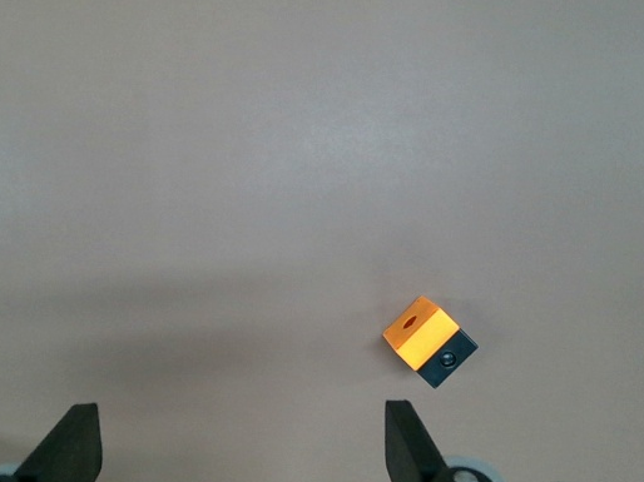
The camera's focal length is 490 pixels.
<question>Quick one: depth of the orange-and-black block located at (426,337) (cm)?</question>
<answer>55.2 cm</answer>
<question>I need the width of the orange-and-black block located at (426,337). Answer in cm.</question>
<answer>9.0 cm</answer>
